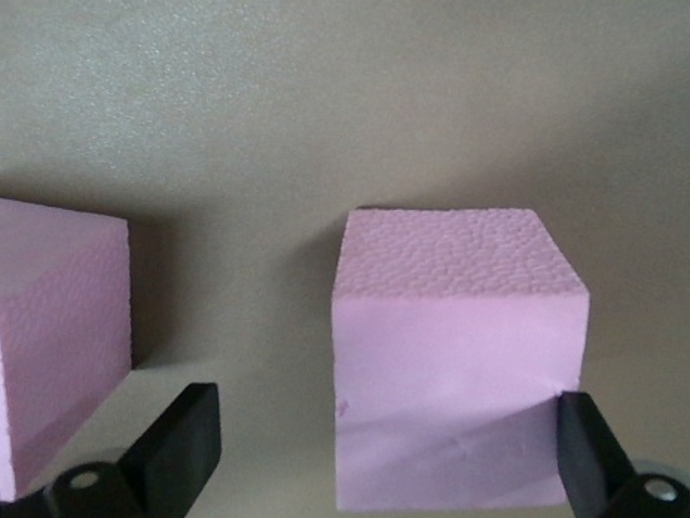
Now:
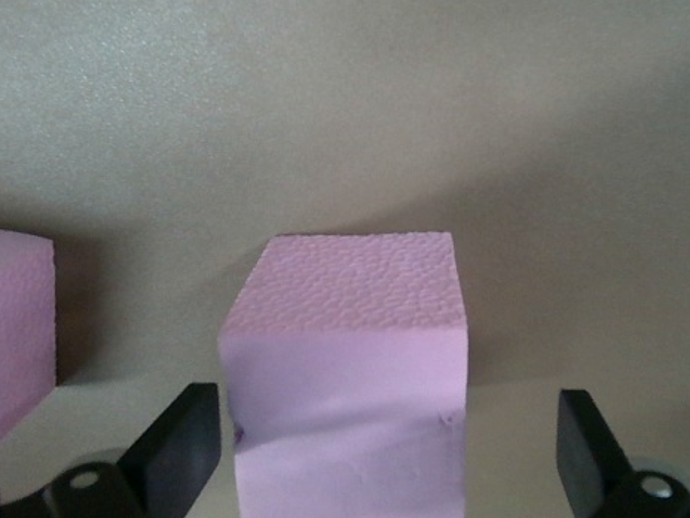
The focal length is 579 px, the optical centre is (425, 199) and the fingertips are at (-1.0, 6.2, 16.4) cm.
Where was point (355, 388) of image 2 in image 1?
[471, 356]
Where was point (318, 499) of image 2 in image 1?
[419, 476]
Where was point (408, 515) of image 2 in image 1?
[509, 493]
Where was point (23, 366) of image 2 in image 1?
[99, 350]
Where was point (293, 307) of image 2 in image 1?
[402, 274]
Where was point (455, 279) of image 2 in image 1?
[557, 250]
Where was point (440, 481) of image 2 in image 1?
[547, 457]
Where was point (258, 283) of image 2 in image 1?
[354, 252]
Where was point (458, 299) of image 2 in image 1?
[569, 269]
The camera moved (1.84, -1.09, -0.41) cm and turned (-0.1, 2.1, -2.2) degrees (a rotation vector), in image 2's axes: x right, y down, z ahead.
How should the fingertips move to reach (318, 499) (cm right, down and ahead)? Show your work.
Match in image 1: (419, 476)
Lens distortion: small
Corrected for the turn = (419, 476) rotated by (0.1, -2.1, 2.2) degrees = (387, 474)
Disparity in x = 387 - 318 = 69 px
Pixels from centre = 387 - 425 = -38 px
Depth = (focal length · move right - pixels from centre · move ahead) / disparity = (579 · 1.84 - (-38) · (-0.41)) / 69 = (1065.36 - 15.58) / 69 = 1049.78 / 69 = 15.2 cm
Right of the camera = (x - centre x) · depth / focal length = (318 - 425) · 15.2 / 579 = -2.8 cm
Down from the camera = (y - centre y) · depth / focal length = (499 - 199) · 15.2 / 579 = 7.9 cm
Offset = (right, down, depth) - fingertips = (-2.8, 7.9, 15.2) - (-1.0, 6.2, 16.4) = (-1.8, 1.7, -1.2) cm
Between the fingers? maybe
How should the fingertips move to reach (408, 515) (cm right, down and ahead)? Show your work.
Match in image 1: (509, 493)
Lens distortion: small
Corrected for the turn = (509, 493) rotated by (0.1, -2.1, 2.2) degrees = (476, 493)
Disparity in x = 476 - 408 = 68 px
Pixels from centre = 476 - 425 = 51 px
Depth = (focal length · move right - pixels from centre · move ahead) / disparity = (579 · 1.84 - 51 · (-0.41)) / 68 = (1065.36 - (-20.91)) / 68 = 1086.27 / 68 = 16.0 cm
Right of the camera = (x - centre x) · depth / focal length = (408 - 425) · 16.0 / 579 = -0.5 cm
Down from the camera = (y - centre y) · depth / focal length = (515 - 199) · 16.0 / 579 = 8.7 cm
Offset = (right, down, depth) - fingertips = (-0.5, 8.7, 16.0) - (-1.0, 6.2, 16.4) = (0.5, 2.5, -0.4) cm
Between the fingers? no
